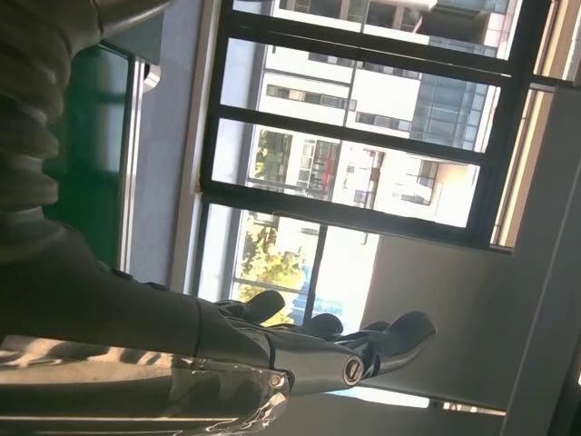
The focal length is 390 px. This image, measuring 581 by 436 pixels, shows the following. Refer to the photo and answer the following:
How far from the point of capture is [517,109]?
7.254 feet

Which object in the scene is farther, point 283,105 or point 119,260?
point 283,105

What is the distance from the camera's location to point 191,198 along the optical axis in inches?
96.77

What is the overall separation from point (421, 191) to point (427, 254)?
40.3cm

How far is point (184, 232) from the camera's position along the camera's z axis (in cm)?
247.9

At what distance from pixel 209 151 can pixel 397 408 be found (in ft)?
6.617

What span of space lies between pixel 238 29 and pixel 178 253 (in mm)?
1452

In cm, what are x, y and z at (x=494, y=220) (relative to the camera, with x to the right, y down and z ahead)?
(124.2, 1.4, 227.3)

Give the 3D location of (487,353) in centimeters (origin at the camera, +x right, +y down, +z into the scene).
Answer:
(118.3, 81.8, 223.3)

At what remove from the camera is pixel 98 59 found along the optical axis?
61.9 centimetres

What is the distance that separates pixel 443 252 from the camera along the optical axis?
2.311 metres

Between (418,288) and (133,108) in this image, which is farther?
(418,288)

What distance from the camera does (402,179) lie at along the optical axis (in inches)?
96.02

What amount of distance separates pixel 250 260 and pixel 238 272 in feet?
0.402

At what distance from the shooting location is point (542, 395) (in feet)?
6.597

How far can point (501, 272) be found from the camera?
86.84 inches

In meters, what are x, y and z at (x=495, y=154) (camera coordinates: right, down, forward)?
(1.245, -0.384, 2.270)

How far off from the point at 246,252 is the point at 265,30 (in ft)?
4.744

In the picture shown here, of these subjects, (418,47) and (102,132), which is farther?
(418,47)

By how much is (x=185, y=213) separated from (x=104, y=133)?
6.023 feet

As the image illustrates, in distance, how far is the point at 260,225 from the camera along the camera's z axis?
268.2 centimetres
